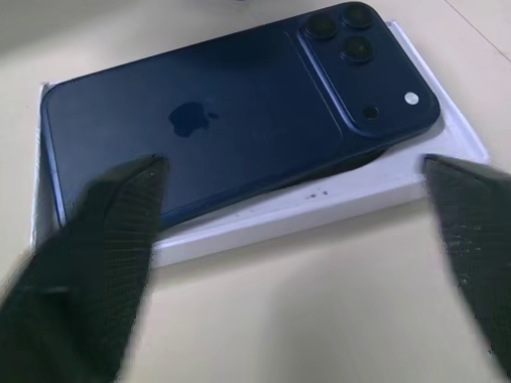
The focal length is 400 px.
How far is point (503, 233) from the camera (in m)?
0.069
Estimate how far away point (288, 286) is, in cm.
15.0
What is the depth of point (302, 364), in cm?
13.4
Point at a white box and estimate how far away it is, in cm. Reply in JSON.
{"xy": [246, 221], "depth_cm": 15.5}
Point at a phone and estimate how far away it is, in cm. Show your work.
Position in the image: (255, 111)
Edges: (52, 173), (414, 68)
Span in the image = √((414 − 52)² + (173 − 68)²) = 377 px
True span ≈ 16.3 cm
Distance = focal length × true span ÷ span in the image = 400 × 16.3 ÷ 377 = 17.3 cm
